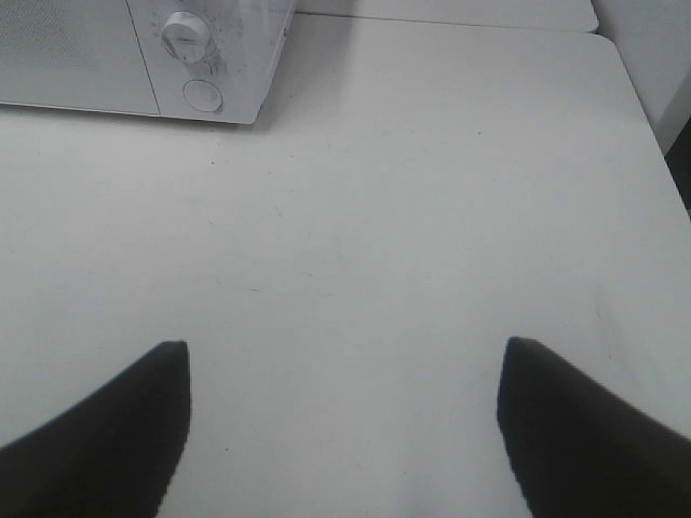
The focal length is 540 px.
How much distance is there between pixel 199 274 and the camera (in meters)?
0.430

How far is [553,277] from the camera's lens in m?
0.439

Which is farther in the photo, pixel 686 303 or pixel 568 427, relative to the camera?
pixel 686 303

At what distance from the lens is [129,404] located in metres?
0.088

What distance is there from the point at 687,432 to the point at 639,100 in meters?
0.390

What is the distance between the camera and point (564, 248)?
0.458 meters

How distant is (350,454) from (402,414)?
0.143 ft

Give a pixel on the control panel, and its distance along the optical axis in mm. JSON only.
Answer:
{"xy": [200, 66], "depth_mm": 477}

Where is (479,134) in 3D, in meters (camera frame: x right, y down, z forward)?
(0.137, -0.106, 0.551)

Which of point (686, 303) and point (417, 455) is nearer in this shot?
point (417, 455)

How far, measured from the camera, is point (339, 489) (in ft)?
1.087

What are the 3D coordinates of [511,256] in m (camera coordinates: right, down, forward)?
(0.139, 0.016, 0.451)

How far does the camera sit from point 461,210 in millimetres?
482

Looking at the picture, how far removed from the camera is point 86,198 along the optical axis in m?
0.479

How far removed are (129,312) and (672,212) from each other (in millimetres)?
471

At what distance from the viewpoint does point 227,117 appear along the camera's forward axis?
519 millimetres

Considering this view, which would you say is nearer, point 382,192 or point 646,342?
point 646,342

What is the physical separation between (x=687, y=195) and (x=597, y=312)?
232 mm
